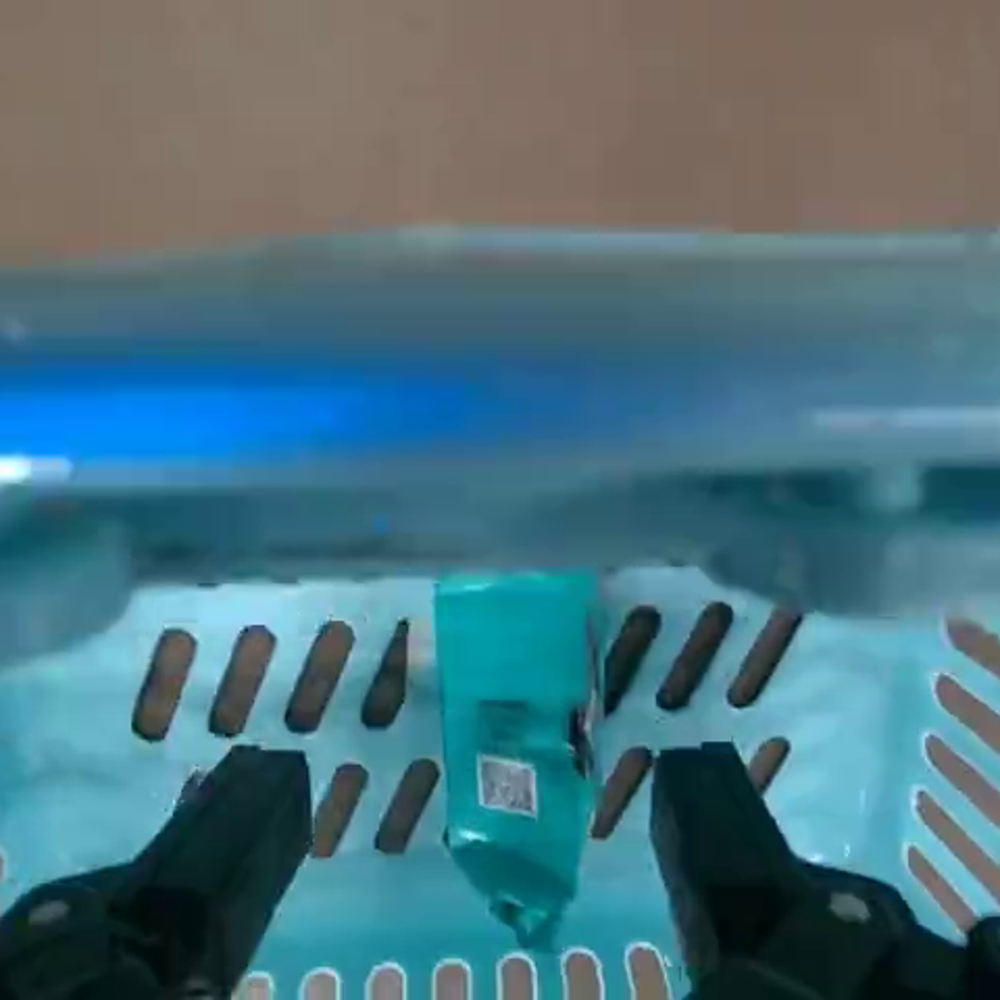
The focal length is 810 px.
the teal chip packet distance to camera = 7 inches
